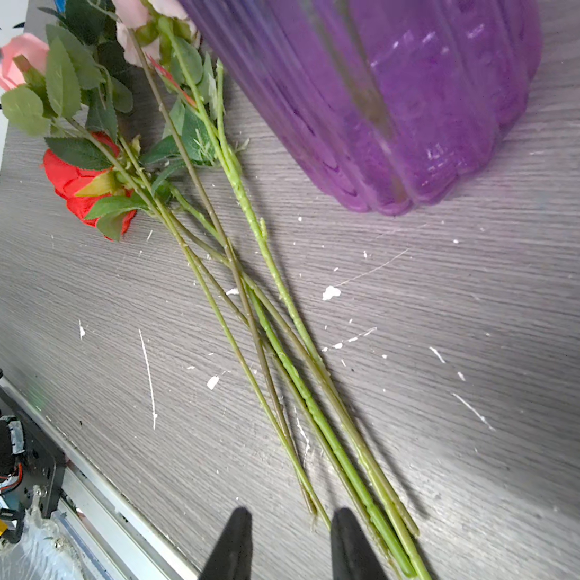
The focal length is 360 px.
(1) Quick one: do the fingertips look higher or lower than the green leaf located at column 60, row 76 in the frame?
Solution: lower
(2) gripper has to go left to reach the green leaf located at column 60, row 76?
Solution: yes
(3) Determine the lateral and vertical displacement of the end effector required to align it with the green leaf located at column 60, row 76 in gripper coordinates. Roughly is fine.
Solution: 18 centimetres to the left; 12 centimetres up
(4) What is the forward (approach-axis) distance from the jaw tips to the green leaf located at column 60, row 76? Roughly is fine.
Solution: ~26 centimetres
